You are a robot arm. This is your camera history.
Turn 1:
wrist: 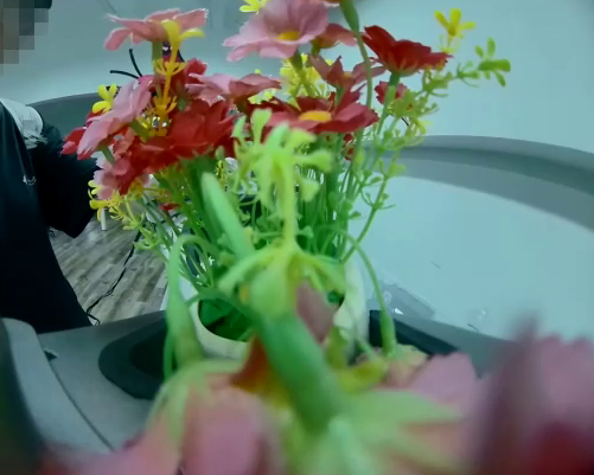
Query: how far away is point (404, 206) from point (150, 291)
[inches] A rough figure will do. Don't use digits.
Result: Eighty-one inches.
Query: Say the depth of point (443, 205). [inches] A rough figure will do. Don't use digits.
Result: Twenty-seven inches.
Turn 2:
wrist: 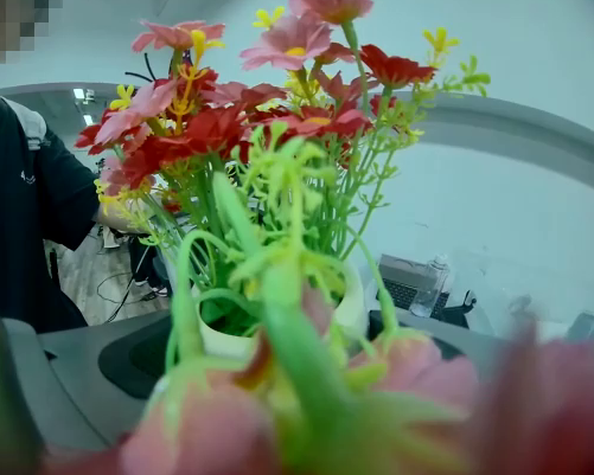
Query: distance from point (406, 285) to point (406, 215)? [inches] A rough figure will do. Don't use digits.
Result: Twelve inches.
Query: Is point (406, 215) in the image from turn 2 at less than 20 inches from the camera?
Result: No.
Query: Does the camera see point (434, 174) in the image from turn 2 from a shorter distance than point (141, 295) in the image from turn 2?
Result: Yes.
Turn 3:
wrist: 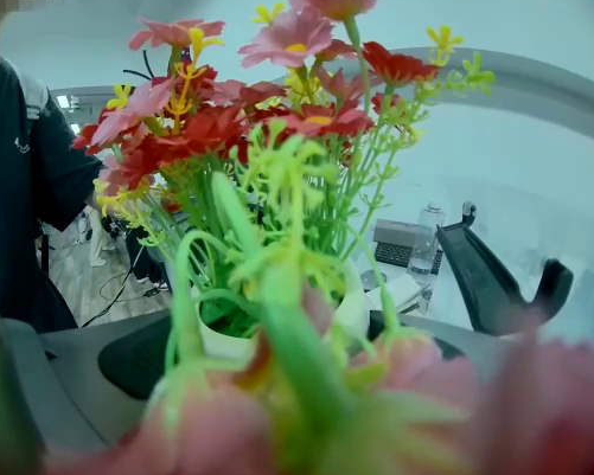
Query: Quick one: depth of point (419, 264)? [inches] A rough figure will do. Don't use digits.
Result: Seventeen inches.
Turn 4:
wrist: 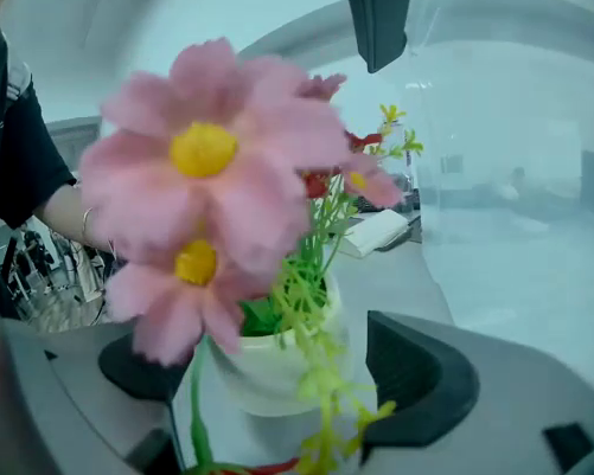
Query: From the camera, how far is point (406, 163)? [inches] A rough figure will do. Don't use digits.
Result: Fourteen inches.
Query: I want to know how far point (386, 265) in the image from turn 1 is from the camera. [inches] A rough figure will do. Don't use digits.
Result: Thirty-seven inches.
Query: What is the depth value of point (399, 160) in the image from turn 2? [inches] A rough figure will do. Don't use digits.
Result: Twenty-eight inches.
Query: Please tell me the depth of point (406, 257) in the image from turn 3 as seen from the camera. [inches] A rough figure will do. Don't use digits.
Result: Twenty-two inches.
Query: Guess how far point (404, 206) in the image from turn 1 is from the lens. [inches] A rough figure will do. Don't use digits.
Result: Thirty-four inches.
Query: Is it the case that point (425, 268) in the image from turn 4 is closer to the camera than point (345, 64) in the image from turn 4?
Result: Yes.
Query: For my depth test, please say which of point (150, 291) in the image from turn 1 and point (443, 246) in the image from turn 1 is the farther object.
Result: Point (150, 291) in the image from turn 1.
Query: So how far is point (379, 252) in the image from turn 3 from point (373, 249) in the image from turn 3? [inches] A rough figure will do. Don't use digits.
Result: Two inches.
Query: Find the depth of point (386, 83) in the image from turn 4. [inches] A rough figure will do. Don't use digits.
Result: Twenty inches.
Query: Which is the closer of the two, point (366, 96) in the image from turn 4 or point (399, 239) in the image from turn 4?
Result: Point (399, 239) in the image from turn 4.
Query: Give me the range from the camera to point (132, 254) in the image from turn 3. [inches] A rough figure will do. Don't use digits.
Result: Fifty-seven inches.
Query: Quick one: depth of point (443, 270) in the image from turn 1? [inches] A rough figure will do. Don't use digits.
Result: Twenty-six inches.
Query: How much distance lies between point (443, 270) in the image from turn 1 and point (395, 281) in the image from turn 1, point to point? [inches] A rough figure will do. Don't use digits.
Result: Ten inches.
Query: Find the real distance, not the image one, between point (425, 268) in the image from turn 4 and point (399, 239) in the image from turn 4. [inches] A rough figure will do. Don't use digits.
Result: Three inches.
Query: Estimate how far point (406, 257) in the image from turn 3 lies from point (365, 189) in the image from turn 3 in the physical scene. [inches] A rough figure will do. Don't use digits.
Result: Sixteen inches.
